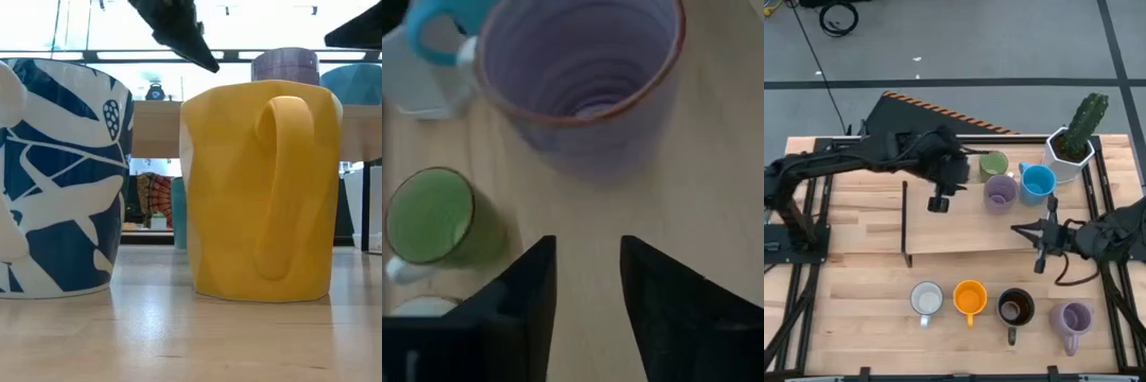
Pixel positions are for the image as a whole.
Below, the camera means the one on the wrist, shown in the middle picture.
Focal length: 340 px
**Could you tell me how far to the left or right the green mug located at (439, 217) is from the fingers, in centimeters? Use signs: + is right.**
-11.7

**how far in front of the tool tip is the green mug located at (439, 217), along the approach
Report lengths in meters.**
0.173

